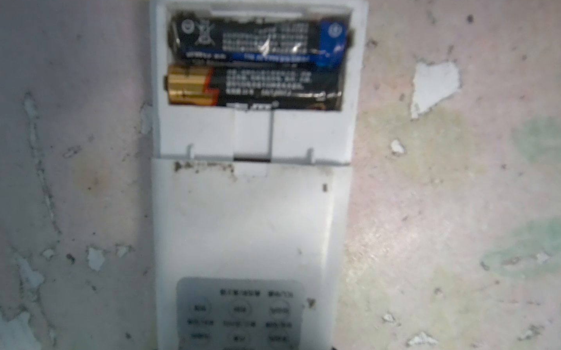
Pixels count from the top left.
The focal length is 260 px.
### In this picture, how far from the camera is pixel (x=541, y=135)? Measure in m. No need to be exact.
0.10 metres.

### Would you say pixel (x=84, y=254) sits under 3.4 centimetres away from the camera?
No.

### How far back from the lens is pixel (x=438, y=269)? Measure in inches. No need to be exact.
4 inches.

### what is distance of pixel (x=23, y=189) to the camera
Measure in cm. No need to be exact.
8 centimetres.

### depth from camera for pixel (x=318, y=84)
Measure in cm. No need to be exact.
7 centimetres.

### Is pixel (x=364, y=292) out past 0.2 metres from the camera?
No.

